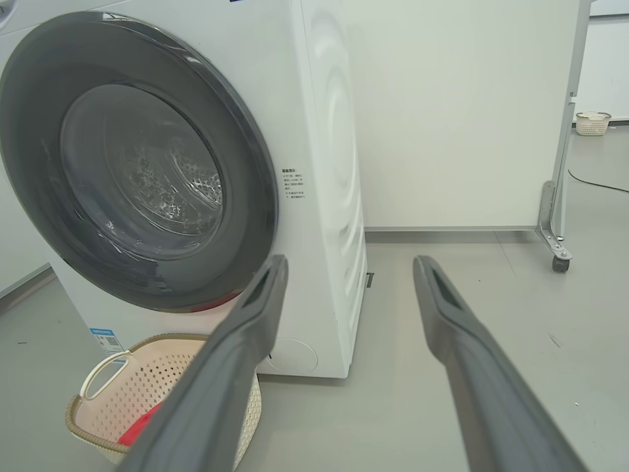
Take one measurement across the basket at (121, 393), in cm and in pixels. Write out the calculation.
Actual size ~ 22.2 cm
Edge pixels: (87, 442), (164, 334)
Size in pixels = sqrt((164 - 87)**2 + (442 - 334)**2) = 133 px
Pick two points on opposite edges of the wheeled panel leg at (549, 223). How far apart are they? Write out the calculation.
Actual size ~ 24.3 cm
Edge pixels: (543, 193), (560, 271)
Size in pixels = sqrt((560 - 543)**2 + (271 - 193)**2) = 80 px
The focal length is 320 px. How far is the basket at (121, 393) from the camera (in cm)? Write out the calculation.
Depth = focal length * actual size / size in pixels = 320 * 22.2 / 133 = 53.4 cm
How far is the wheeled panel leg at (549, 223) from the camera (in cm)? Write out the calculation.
Depth = focal length * actual size / size in pixels = 320 * 24.3 / 80 = 97.2 cm
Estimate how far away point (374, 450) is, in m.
0.551
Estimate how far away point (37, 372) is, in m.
0.807
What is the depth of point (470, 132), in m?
0.917
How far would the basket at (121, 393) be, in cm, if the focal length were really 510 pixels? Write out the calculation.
Depth = focal length * actual size / size in pixels = 510 * 22.2 / 133 = 85.1 cm
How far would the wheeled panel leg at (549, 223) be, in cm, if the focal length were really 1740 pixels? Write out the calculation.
Depth = focal length * actual size / size in pixels = 1740 * 24.3 / 80 = 528.5 cm
